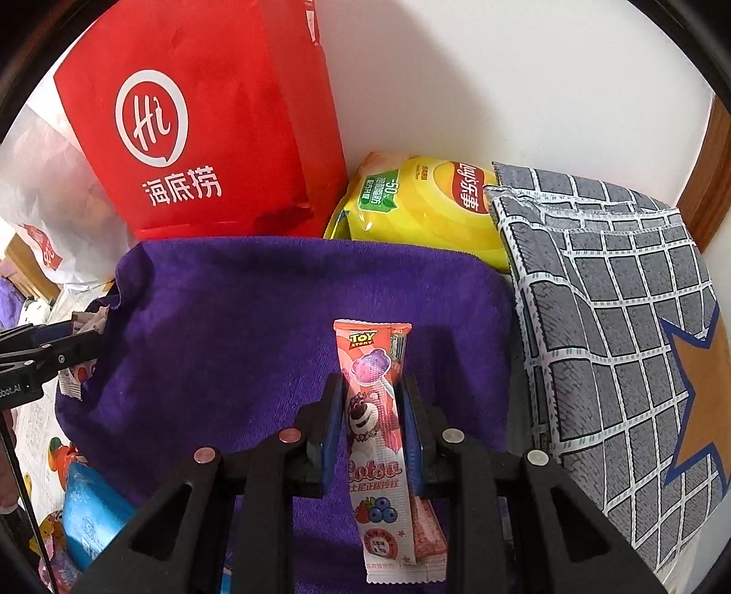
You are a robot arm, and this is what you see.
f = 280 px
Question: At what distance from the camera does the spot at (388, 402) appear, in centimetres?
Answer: 10.0 cm

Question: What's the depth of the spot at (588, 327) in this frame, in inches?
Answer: 5.2 in

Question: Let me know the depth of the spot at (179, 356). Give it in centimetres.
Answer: 18.0 cm

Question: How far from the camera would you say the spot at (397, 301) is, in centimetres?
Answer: 18.6 cm

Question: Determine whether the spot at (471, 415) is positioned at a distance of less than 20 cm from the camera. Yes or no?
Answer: yes

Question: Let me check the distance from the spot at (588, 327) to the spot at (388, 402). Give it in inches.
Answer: 5.1 in

